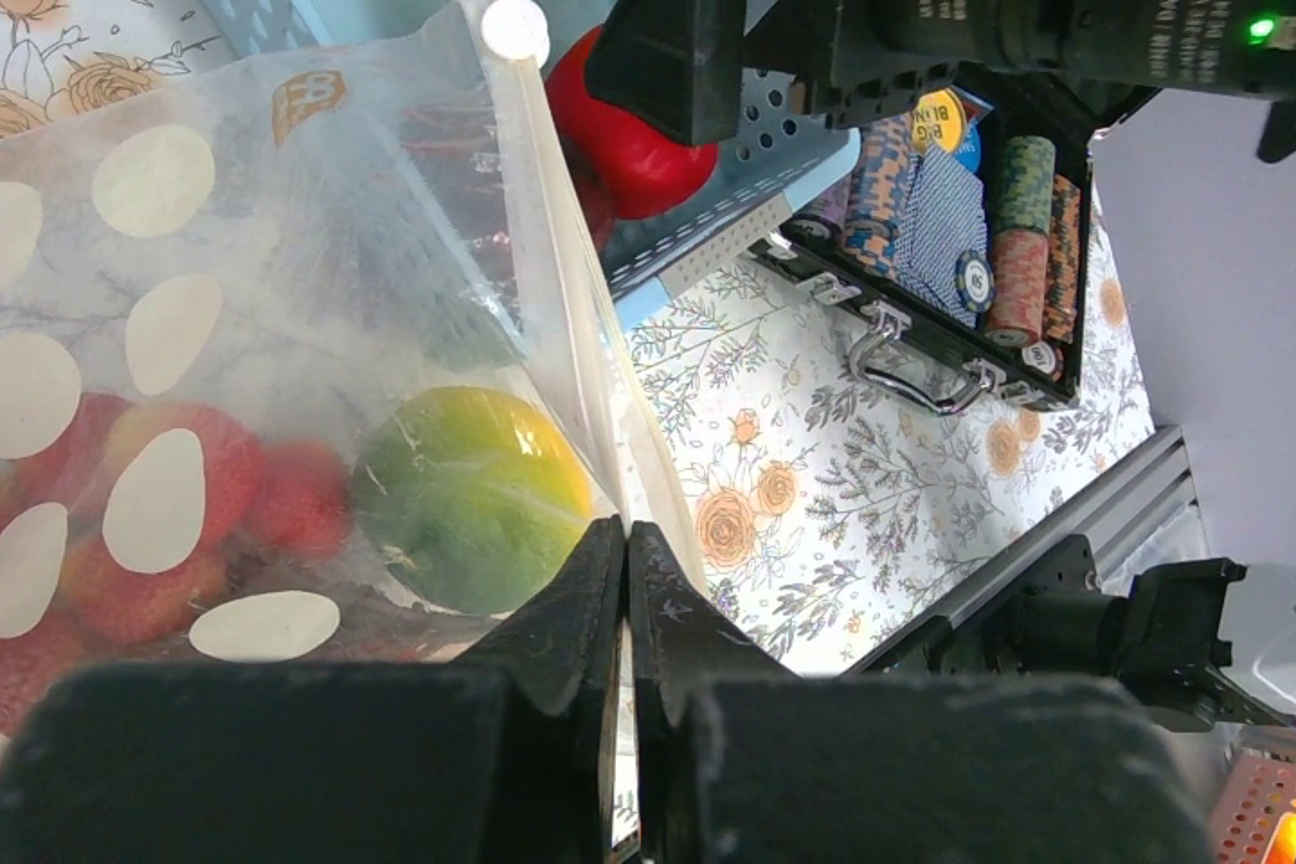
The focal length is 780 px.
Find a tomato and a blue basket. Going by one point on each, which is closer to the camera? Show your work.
Tomato: at (656, 171), depth ≈ 31.5 cm
Blue basket: at (787, 157), depth ≈ 36.0 cm
Compare the depths: 31.5 < 36.0
Closer to the camera: tomato
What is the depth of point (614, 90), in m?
0.27
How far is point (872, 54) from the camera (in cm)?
22.6
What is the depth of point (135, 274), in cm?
24.5
